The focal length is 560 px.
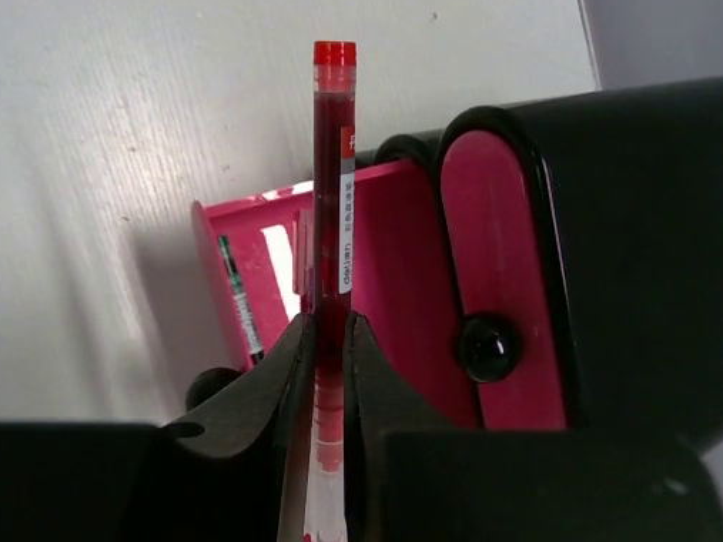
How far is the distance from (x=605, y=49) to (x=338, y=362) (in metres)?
0.498

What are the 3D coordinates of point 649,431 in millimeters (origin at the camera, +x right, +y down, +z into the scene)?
(127, 70, 245)

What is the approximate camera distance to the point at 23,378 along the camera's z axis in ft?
0.923

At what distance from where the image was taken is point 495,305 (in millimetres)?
243

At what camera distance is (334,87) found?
0.121 meters

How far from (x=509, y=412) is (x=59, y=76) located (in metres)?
0.282

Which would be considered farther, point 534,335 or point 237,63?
point 237,63

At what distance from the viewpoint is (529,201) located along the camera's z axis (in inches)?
8.53

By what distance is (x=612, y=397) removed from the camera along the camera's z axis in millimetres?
231

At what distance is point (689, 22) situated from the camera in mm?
455

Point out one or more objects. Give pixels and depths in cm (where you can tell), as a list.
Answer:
- dark pen [238, 291]
- black knob [482, 345]: 23.1 cm
- black cabinet [655, 243]: 24.7 cm
- red pen [330, 200]: 12.8 cm

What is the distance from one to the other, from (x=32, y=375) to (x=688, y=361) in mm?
322

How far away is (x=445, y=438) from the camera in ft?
0.111

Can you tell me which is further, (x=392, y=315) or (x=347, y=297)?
(x=392, y=315)

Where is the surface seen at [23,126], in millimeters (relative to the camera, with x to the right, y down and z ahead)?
(-173, -74, 281)

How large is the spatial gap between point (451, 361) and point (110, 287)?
190 millimetres

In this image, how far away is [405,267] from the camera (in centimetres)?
30.0

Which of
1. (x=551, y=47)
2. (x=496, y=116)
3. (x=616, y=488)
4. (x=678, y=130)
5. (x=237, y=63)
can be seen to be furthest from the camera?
(x=551, y=47)
